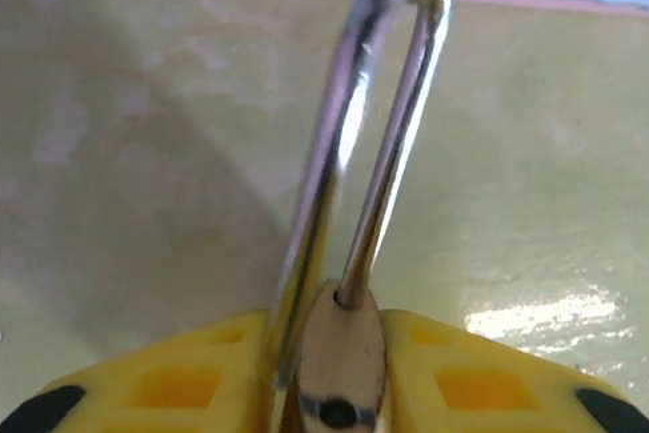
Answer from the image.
**Estimate how far from the lens the padlock at pixel (341, 373) is. In centimetres, please. Reply in plain English.**
The padlock at pixel (341, 373) appears at a camera distance of 7 cm.

